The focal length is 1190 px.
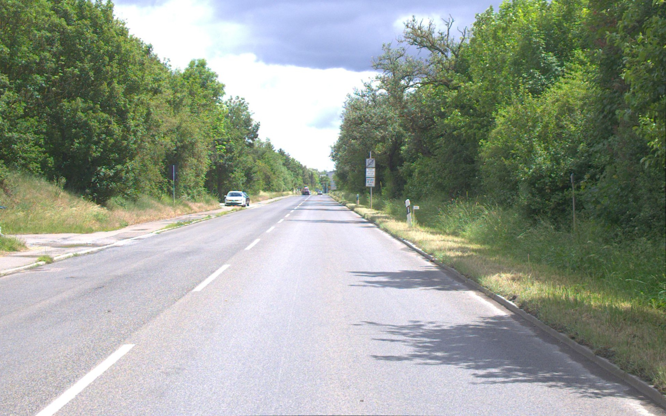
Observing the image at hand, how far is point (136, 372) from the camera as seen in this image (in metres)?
9.83

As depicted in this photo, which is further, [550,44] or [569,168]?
[550,44]

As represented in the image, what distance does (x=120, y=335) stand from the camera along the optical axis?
12.4 metres

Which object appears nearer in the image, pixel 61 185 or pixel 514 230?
pixel 514 230

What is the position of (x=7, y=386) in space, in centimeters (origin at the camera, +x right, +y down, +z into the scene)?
(-255, 143, 937)

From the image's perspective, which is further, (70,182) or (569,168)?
(70,182)

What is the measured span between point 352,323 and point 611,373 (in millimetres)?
3898

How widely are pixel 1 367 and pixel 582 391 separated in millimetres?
5059

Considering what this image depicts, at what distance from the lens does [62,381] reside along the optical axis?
9439 mm

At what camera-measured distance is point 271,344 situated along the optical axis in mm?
11723

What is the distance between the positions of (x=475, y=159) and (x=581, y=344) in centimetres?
4272

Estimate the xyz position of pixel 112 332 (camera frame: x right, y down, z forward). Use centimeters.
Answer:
(-235, 137, 1277)

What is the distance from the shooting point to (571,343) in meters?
11.8

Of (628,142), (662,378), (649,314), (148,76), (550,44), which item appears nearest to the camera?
(662,378)

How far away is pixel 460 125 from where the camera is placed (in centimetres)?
5256

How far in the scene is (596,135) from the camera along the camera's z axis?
28.5 meters

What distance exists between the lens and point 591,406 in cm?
851

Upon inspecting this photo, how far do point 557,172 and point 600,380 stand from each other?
21.7 m

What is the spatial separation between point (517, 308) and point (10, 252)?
57.5 feet

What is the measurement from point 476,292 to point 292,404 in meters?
9.73

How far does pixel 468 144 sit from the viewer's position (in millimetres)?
51647

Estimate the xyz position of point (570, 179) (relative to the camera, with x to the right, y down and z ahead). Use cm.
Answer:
(624, -62, 3094)

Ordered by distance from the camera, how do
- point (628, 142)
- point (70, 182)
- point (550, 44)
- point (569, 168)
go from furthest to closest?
1. point (70, 182)
2. point (550, 44)
3. point (569, 168)
4. point (628, 142)
